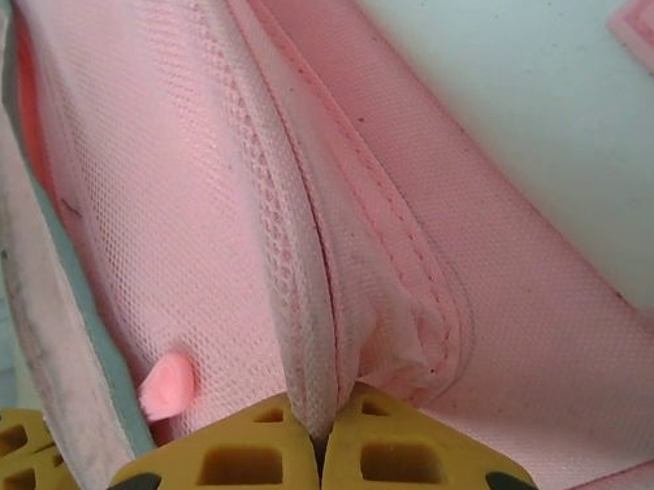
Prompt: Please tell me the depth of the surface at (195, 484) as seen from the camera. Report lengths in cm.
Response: 6.2 centimeters.

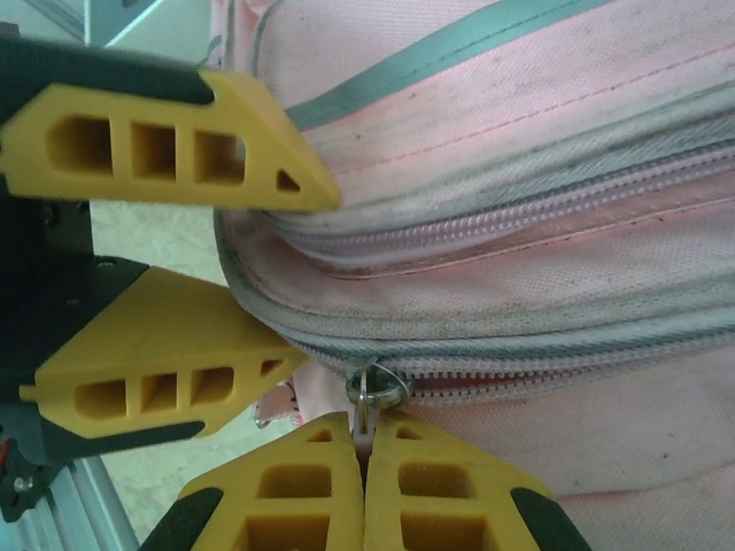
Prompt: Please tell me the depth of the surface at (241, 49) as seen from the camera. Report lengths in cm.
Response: 15.5 centimeters.

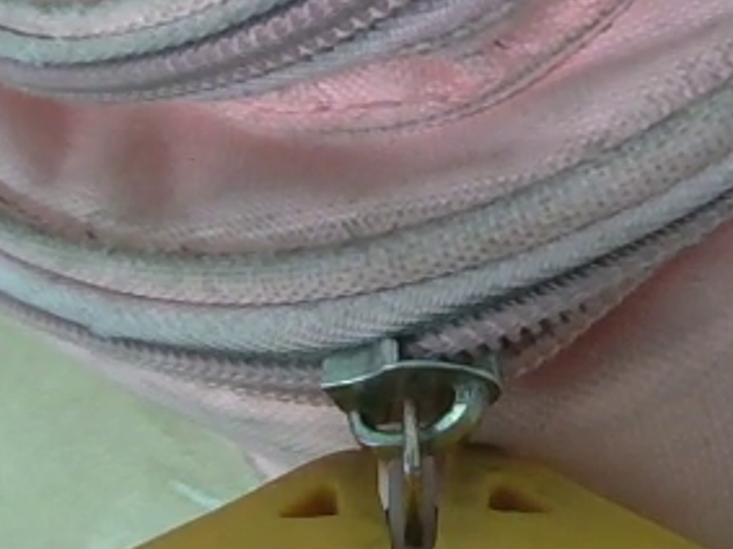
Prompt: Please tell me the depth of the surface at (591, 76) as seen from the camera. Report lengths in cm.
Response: 8.5 centimeters.

